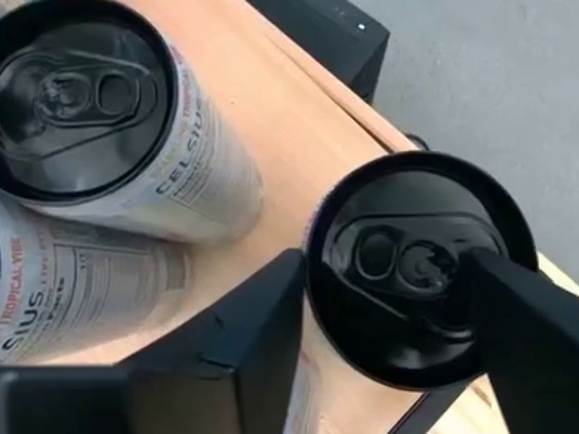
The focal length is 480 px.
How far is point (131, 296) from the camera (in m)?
0.18
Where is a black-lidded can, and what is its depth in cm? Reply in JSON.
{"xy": [12, 285], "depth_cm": 11.2}
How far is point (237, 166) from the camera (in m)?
0.19
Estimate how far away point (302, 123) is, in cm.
27.9
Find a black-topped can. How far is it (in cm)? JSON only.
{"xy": [94, 134], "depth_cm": 11.9}
